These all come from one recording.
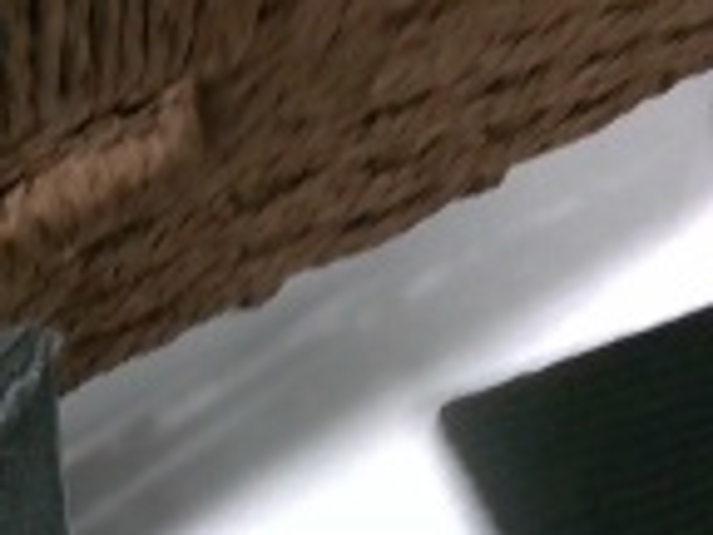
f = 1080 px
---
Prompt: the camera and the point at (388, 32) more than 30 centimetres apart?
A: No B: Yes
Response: A: No

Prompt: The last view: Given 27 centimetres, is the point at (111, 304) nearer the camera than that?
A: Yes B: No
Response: A: Yes

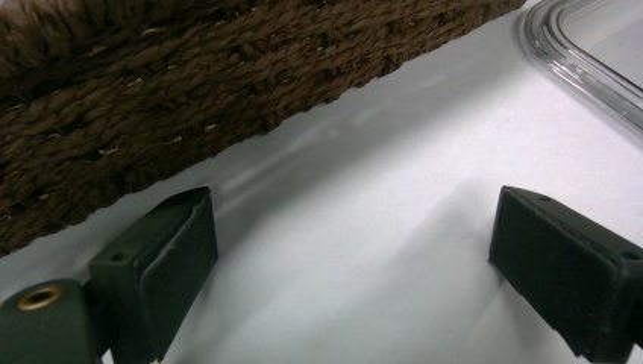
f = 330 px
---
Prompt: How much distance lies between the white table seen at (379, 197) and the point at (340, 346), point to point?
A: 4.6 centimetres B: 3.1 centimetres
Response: A: 4.6 centimetres

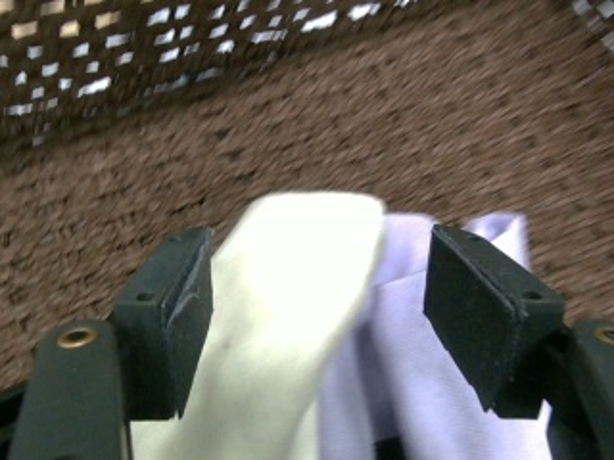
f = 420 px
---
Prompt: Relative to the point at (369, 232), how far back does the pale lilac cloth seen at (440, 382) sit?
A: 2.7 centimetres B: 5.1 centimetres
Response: A: 2.7 centimetres

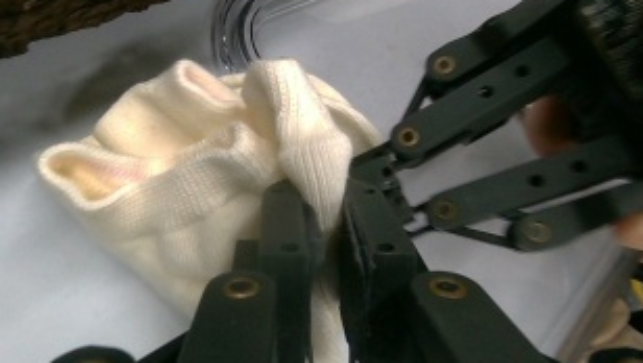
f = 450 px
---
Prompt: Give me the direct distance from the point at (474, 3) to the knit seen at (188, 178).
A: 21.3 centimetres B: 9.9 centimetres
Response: A: 21.3 centimetres

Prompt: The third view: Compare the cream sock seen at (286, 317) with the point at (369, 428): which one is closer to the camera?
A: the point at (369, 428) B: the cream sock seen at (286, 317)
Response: B: the cream sock seen at (286, 317)

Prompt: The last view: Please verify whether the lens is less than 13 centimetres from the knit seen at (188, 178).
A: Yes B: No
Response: A: Yes

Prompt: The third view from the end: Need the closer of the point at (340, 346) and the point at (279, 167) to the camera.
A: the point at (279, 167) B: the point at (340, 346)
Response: B: the point at (340, 346)

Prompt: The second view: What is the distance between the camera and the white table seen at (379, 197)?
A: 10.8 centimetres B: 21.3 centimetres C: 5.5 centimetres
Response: A: 10.8 centimetres

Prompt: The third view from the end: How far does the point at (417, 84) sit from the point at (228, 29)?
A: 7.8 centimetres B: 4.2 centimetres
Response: A: 7.8 centimetres

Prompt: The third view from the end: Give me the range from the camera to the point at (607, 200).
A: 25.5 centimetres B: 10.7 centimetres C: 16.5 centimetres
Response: B: 10.7 centimetres

